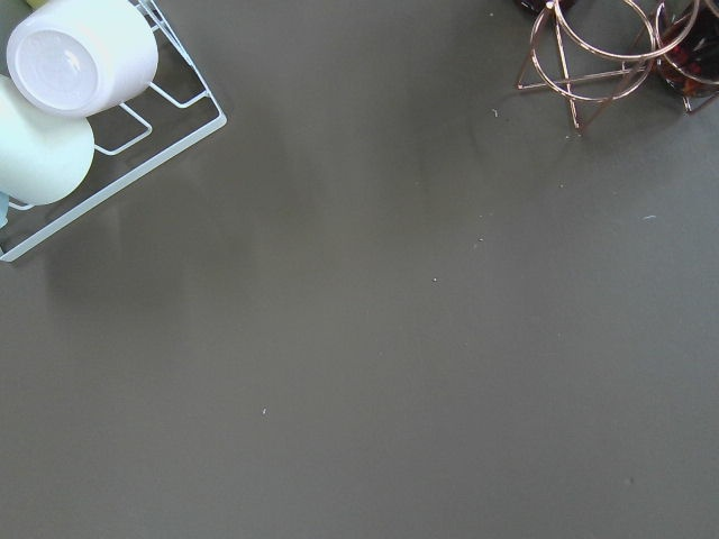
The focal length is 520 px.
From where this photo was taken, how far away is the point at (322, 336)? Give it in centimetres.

Approx. 42.5 cm

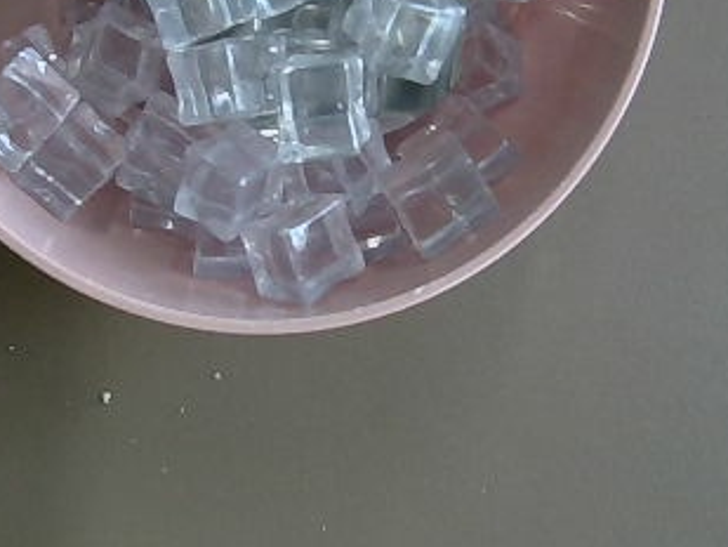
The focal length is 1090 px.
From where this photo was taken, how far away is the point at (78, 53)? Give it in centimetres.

Approx. 30.1 cm

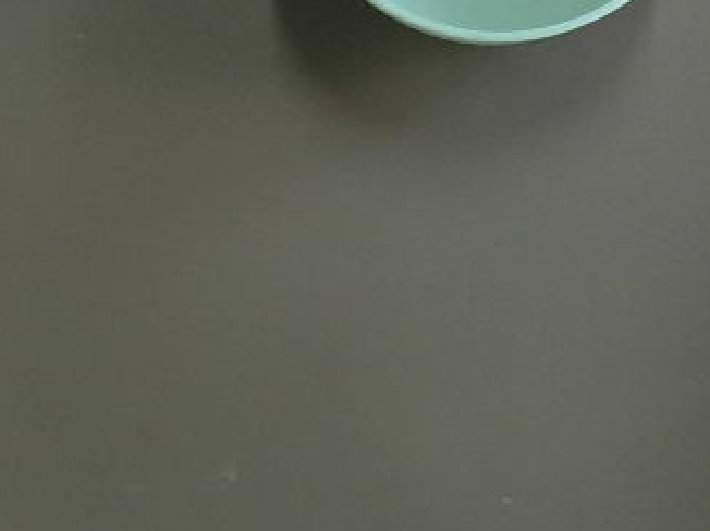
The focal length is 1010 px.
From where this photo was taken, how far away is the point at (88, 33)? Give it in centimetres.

Approx. 36.9 cm

